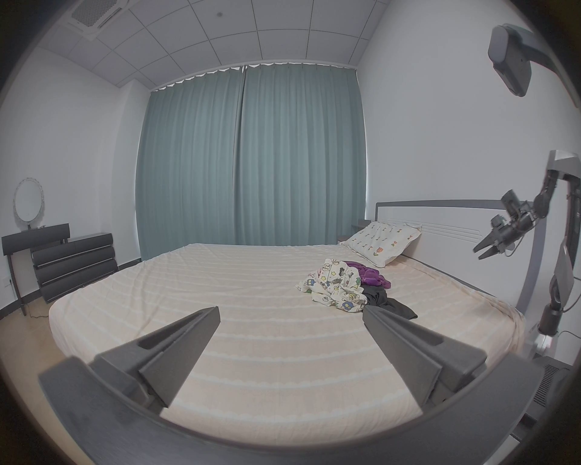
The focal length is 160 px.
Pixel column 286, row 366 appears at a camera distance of 30.9cm.
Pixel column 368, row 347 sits 34.5cm from the camera.
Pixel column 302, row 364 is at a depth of 31.4cm.
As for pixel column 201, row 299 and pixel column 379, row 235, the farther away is pixel column 379, row 235.
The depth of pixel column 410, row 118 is 89.3cm.
